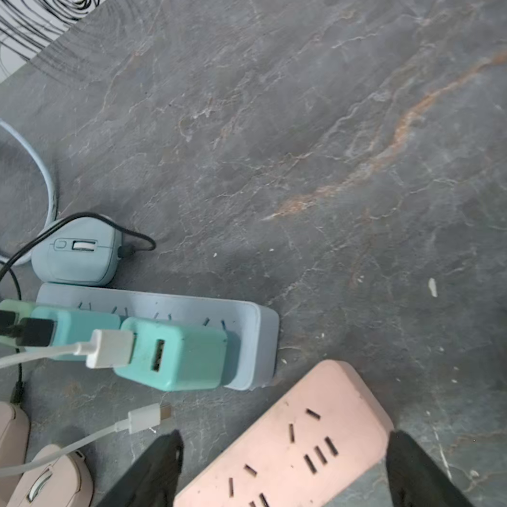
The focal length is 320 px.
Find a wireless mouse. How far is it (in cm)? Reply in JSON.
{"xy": [51, 498], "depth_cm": 22.3}
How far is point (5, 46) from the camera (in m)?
0.499
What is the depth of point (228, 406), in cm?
20.2
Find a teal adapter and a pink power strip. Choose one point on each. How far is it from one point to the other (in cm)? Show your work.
Teal adapter: at (179, 354), depth ≈ 13.5 cm
Pink power strip: at (313, 443), depth ≈ 14.5 cm
Difference across the image ≈ 7.0 cm
Depth difference = 14.5 - 13.5 = 1.0 cm
Distance = sqrt(difference across the image^2 + depth difference^2) = sqrt(7.0^2 + 1.0^2) = 7.1 cm
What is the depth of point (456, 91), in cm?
17.7
